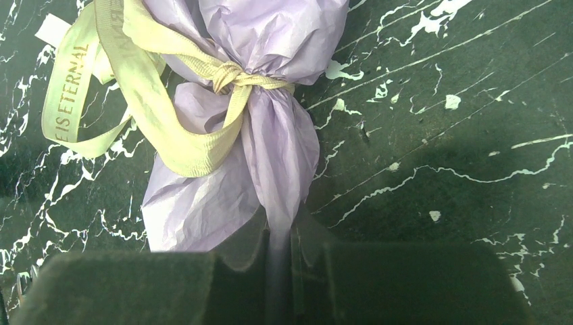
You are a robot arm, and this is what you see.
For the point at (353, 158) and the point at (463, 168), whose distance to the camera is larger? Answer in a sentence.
Looking at the point at (353, 158) and the point at (463, 168), the one further back is the point at (353, 158).
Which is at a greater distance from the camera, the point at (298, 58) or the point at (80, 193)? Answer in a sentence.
Of the point at (298, 58) and the point at (80, 193), the camera is farther from the point at (80, 193).
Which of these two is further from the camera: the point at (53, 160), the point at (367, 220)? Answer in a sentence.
In terms of distance to the camera, between the point at (53, 160) and the point at (367, 220) the larger belongs to the point at (53, 160).
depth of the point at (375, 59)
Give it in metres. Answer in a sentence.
Looking through the camera, the point at (375, 59) is about 0.14 metres away.
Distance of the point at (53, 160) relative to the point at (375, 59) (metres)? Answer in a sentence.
The actual distance between the point at (375, 59) and the point at (53, 160) is close to 0.29 metres.
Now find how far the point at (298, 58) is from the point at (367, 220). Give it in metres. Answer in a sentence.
The distance from the point at (367, 220) to the point at (298, 58) is 0.08 metres.
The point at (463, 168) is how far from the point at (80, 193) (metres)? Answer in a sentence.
Going straight from the point at (80, 193) to the point at (463, 168) covers 0.28 metres.
